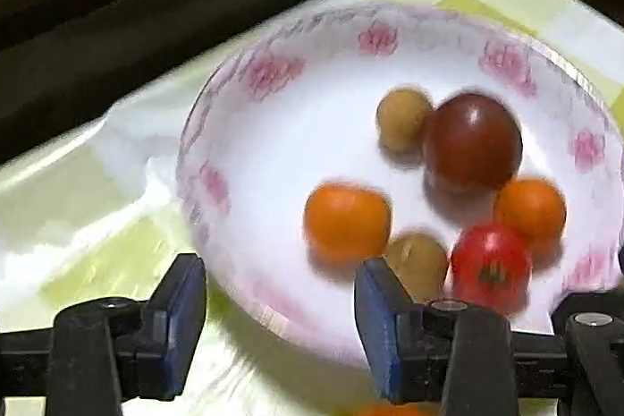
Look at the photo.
Prompt: Does the orange @ 346,220 have a width larger than 5cm? Answer yes or no.
Response: no

Prompt: Can you estimate how far the orange @ 346,220 is from the dark red tomato @ 490,260? Tell me briefly.
Response: 5.3cm

Prompt: nearer the camera? the dark red tomato @ 490,260 or the flowered plate
Tell me briefly.
Response: That's the dark red tomato.

